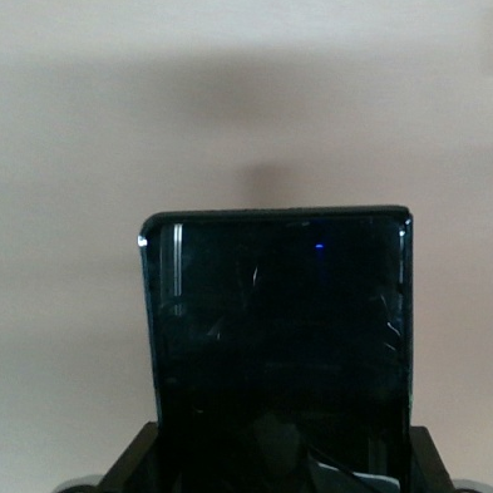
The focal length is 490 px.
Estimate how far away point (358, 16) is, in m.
0.214
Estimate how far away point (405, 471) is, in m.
0.136
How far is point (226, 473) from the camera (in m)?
0.136
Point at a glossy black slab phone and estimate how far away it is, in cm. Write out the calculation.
Position in the image: (279, 309)
Endpoints: (156, 380), (410, 380)
Size in pixels = 410 − 156 = 254 px
True size ≈ 6.9 cm
Distance = focal length × true size ÷ size in pixels = 490 × 6.9 ÷ 254 = 13.3 cm
